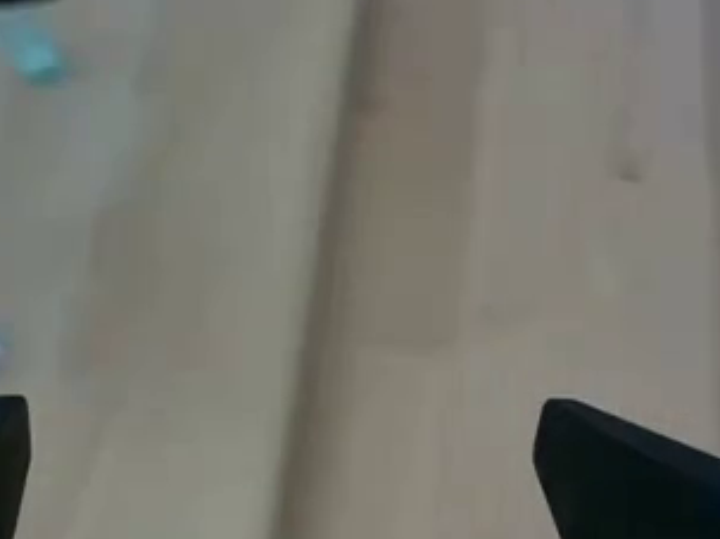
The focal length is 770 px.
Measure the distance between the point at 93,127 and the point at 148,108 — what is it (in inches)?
1.14

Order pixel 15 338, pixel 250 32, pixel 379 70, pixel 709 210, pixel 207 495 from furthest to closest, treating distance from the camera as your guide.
pixel 379 70
pixel 250 32
pixel 709 210
pixel 15 338
pixel 207 495

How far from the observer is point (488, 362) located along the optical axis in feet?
1.080

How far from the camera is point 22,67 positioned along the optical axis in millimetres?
375

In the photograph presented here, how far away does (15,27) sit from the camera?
13.94 inches

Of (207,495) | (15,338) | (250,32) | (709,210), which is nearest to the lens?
(207,495)

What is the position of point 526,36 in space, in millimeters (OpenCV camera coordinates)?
(77, -112, 400)

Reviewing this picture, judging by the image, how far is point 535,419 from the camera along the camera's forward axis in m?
0.316

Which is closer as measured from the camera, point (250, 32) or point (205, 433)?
point (205, 433)

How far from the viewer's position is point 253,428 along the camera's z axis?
0.283 meters

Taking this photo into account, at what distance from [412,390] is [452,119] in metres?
0.136

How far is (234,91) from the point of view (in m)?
0.356

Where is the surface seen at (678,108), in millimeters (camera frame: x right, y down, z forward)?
(135, -69, 370)

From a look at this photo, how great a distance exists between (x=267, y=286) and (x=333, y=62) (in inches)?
4.39

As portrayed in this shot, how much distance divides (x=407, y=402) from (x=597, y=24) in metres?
0.205

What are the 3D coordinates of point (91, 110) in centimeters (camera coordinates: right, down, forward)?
(-13.2, -7.9, 36.6)

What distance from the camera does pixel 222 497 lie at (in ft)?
0.897

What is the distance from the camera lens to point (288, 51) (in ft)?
1.183

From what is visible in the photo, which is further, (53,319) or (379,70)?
(379,70)

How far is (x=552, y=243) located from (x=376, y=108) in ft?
0.362

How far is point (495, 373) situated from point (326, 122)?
127 millimetres

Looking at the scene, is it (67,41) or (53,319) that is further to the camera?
(67,41)

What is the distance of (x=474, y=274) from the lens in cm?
34.7
